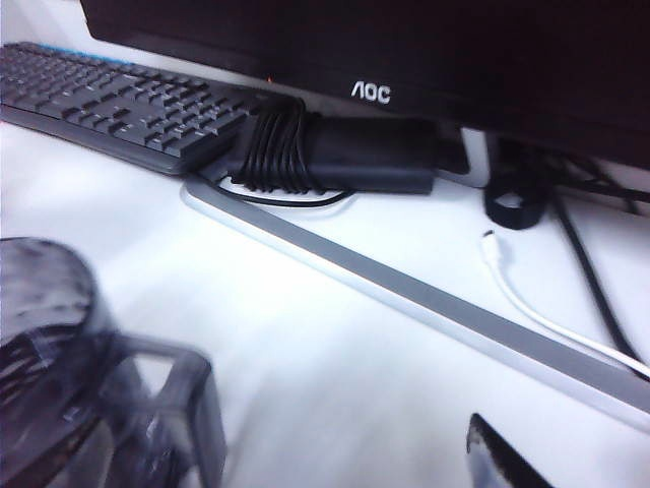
Operator: how far is it the point at 107,132 to the point at 581,421
Report lengths in centimetres. Answer in JSON.
Robot: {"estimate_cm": 37}
Operator: Tell me the distance from the camera to the point at 107,132. Report lengths in centimetres. Answer in JSON.
Robot: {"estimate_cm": 37}
Operator: Which is the more faraway one, the point at 601,103 or the point at 53,424? Answer in JSON.
Robot: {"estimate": "point at 601,103"}
Operator: Give me the range from the camera to the point at 119,230. Report lengths in centimetres. Answer in JSON.
Robot: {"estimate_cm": 32}
Operator: The point at 573,238 and the point at 53,424: distance, in centimetres? Answer in JSON.
Robot: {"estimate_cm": 26}
Operator: Depth-wise, the point at 573,238 or the point at 581,421: which comes first? Answer in JSON.
Robot: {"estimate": "point at 581,421"}
